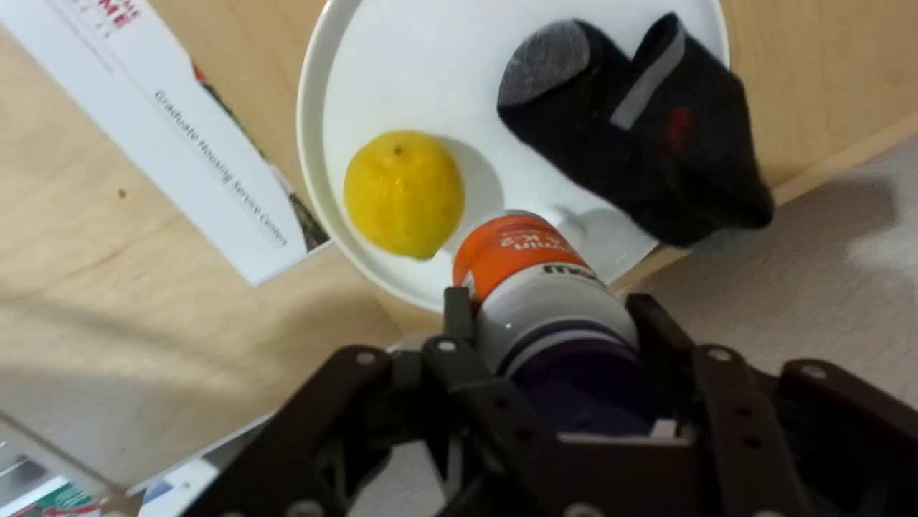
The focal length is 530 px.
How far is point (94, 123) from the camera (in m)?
0.317
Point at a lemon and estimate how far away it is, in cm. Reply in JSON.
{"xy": [403, 182], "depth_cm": 26.8}
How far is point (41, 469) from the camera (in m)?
0.451
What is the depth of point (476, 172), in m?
0.332
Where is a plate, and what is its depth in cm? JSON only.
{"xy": [406, 56], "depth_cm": 29.2}
